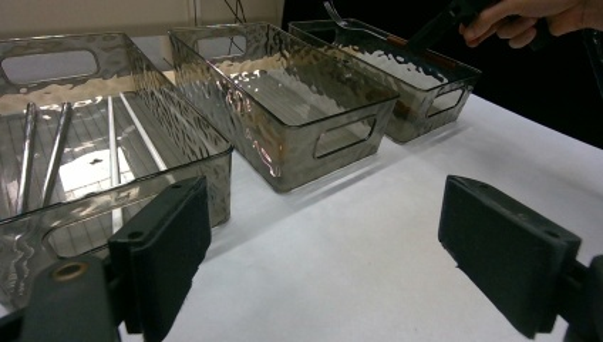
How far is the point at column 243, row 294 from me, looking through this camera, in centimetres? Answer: 21.5 centimetres from the camera.
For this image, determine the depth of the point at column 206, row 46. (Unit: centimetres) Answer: Close to 43.1 centimetres.
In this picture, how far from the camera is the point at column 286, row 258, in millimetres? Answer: About 243 millimetres from the camera.
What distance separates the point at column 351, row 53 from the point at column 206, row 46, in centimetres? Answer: approx 28.5 centimetres
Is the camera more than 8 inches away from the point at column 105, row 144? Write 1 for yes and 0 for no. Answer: 1
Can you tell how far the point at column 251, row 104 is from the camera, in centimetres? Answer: The point at column 251, row 104 sits about 28.0 centimetres away.
